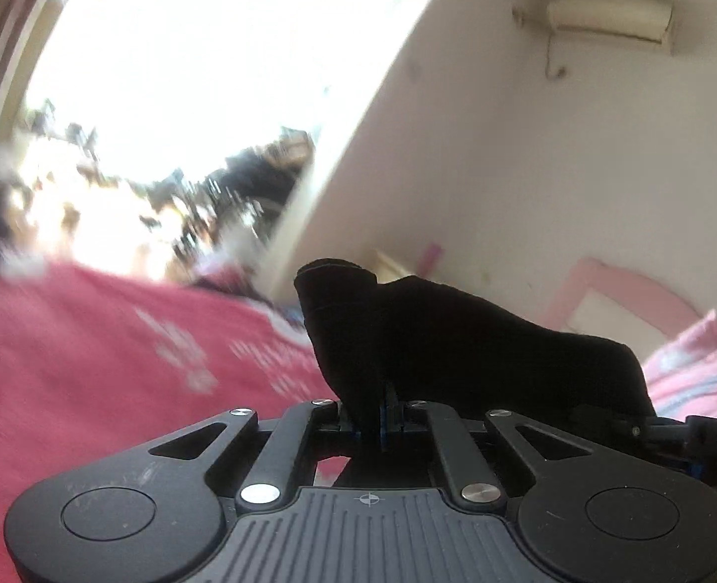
Find the depth of the spot at [528, 33].

Approximately 168 cm.

Find the depth of the spot at [412, 139].

Approximately 168 cm.

Find the depth of the spot at [350, 129].

Approximately 157 cm.

Find the depth of the spot at [170, 189].

Approximately 182 cm.

Find the depth of the spot at [485, 200].

Approximately 181 cm.

Find the depth of the spot at [314, 217].

Approximately 164 cm.

